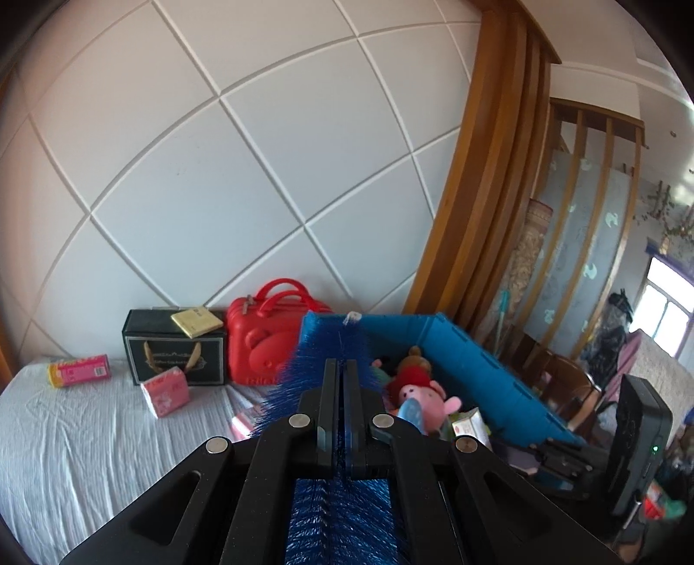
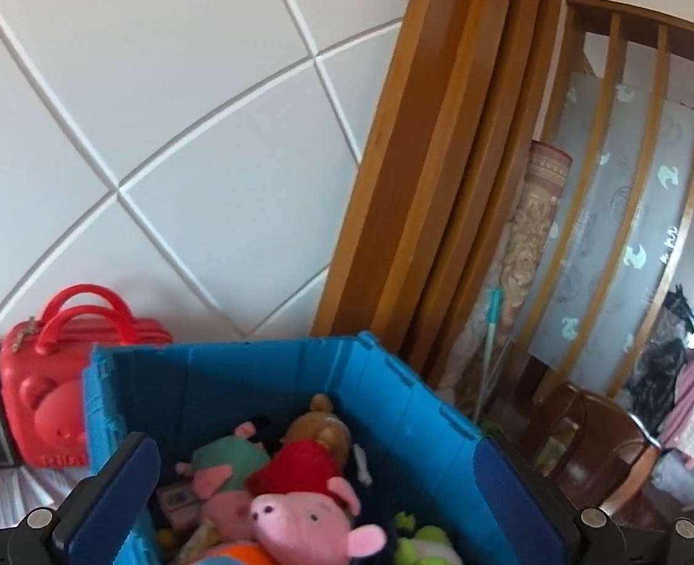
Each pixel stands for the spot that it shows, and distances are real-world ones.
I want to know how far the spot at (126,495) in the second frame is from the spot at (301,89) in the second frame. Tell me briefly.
About 72.0cm apart.
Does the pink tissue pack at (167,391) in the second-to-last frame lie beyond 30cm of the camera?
Yes.
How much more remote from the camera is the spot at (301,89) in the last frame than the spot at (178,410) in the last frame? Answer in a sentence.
It's 20.6cm deeper.
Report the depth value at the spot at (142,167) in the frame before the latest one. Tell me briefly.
Close to 44.6cm.
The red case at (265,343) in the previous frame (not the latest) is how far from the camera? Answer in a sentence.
It's 64.0cm away.
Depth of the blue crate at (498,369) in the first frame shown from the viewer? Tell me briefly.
Maybe 54.7cm.
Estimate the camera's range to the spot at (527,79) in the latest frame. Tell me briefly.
Around 83.5cm.
